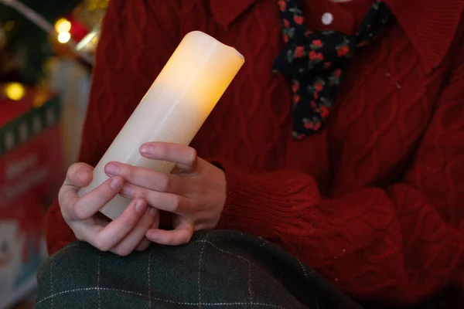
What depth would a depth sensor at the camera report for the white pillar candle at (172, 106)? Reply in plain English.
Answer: The image puts the white pillar candle at (172, 106) at a depth of 54.8 cm.
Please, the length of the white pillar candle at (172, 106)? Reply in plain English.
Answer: At its longest, the white pillar candle at (172, 106) measures roughly 16.5 cm.
